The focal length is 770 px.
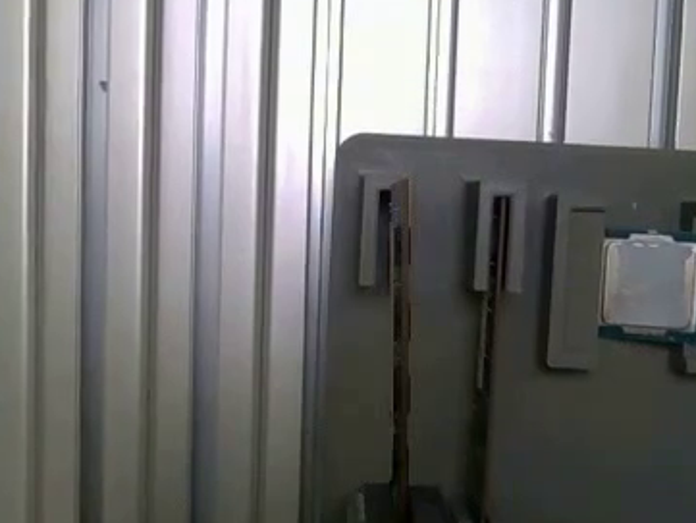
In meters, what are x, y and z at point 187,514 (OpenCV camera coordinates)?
(-0.057, 0.089, 0.267)

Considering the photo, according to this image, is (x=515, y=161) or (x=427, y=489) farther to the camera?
(x=515, y=161)

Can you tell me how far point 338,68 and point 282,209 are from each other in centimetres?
5.2

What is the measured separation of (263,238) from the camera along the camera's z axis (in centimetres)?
26.3

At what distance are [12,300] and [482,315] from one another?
161mm

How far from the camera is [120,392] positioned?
0.265m

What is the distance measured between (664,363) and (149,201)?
0.609ft

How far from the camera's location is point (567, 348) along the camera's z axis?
0.827 ft

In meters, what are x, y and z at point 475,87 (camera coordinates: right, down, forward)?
(0.043, -0.059, 0.262)

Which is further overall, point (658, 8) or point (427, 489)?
point (658, 8)

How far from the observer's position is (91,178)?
0.261 m

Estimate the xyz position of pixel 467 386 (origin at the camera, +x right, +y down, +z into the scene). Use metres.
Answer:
(0.041, 0.043, 0.260)

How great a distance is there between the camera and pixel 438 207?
25.6 centimetres

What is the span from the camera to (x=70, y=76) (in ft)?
0.849

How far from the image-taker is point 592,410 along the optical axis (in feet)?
0.860

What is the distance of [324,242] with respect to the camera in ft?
0.864

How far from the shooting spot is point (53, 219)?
0.856 ft

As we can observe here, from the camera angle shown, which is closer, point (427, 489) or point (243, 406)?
point (427, 489)

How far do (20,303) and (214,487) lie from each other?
0.306ft

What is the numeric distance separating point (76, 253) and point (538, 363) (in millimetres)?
163

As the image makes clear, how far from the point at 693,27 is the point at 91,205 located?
216 millimetres
